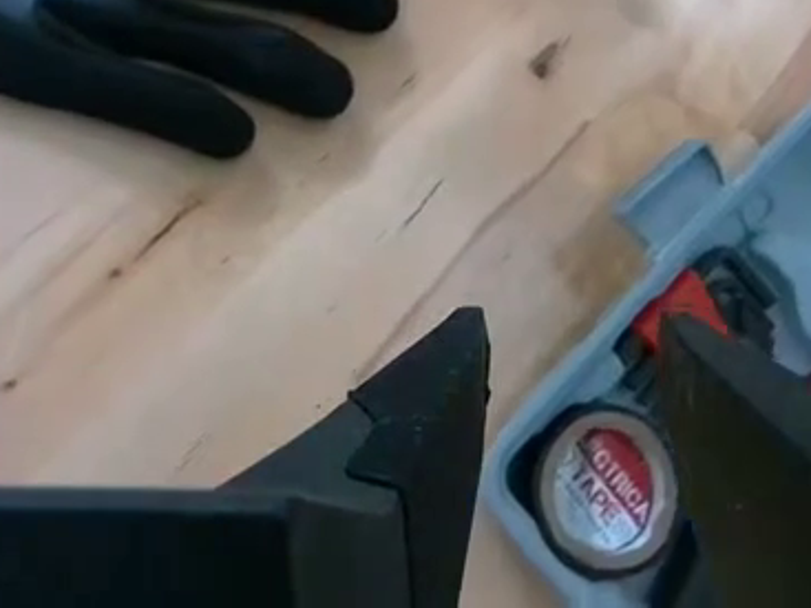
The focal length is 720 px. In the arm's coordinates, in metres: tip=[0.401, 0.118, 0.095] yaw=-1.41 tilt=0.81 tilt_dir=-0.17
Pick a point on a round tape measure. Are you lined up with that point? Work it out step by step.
Round tape measure: pixel (602, 478)
Where the gripper would land if lowered vertically: (425, 423)
Error right in the picture ≈ 0.045 m
Error up in the picture ≈ -0.014 m
Picture right, in the arm's axes = (cos(yaw), sin(yaw)) = (cos(-1.41), sin(-1.41)) = (0.160, -0.987)
Picture up, in the arm's axes = (-sin(yaw), cos(yaw)) = (0.987, 0.160)
Move = error right * picture right + error up * picture up = 0.045 * (0.160, -0.987) + (-0.014) * (0.987, 0.160) = (-0.007, -0.047) m
Target = tip + move = (0.401, 0.118) + (-0.007, -0.047) = (0.394, 0.071) m
Distance to move = sqrt((-0.007)^2 + (-0.047)^2) = 0.048 m
Lined up (within 0.02 m)? 0.048 >= 0.02, so no
